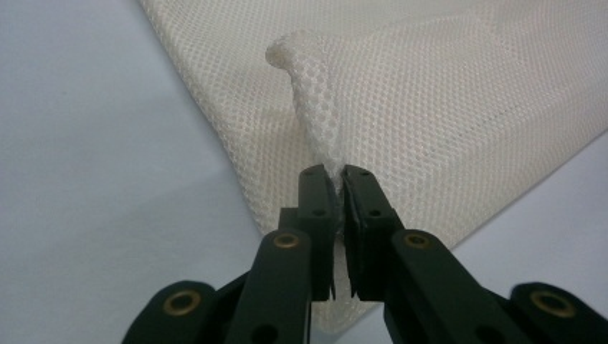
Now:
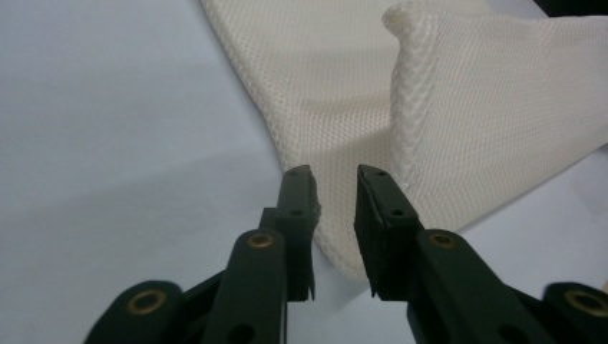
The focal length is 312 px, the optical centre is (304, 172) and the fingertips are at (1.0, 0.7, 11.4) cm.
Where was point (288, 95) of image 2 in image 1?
[244, 108]
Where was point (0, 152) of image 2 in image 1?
out of view
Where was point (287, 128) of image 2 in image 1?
[243, 147]
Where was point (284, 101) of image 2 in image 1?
[238, 115]
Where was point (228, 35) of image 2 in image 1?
[174, 48]
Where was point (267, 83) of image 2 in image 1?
[218, 98]
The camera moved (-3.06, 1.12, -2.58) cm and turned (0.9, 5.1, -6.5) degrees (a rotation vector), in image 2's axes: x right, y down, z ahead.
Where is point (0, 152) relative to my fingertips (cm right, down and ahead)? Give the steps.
Match in image 1: out of view, so can't triangulate
Estimated depth ~ 12.9 cm
Right of the camera = (x - centre x) * depth / focal length = (0 - 304) * 12.9 / 312 = -12.6 cm
Down from the camera = (y - centre y) * depth / focal length = (152 - 172) * 12.9 / 312 = -0.8 cm
Offset = (right, down, depth) - fingertips = (-12.6, -0.8, 12.9) - (1.0, 0.7, 11.4) = (-13.6, -1.5, 1.5) cm
Between the fingers? no
